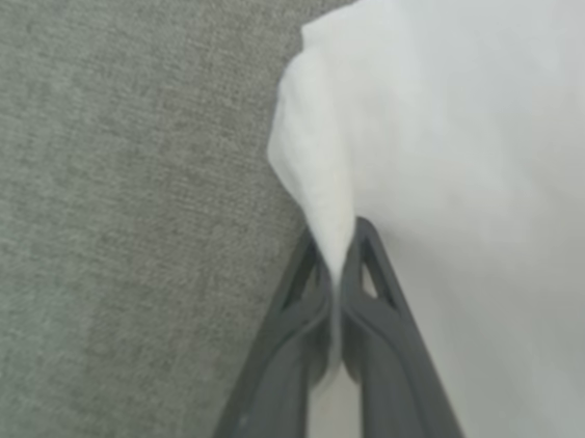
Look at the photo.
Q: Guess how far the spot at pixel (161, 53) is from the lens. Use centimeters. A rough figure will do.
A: about 10 centimeters
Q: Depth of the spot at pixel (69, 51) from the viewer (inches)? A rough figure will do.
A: about 4 inches
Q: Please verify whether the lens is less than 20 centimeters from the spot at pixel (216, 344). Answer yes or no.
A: yes
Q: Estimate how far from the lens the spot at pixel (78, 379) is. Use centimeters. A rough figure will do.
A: about 9 centimeters
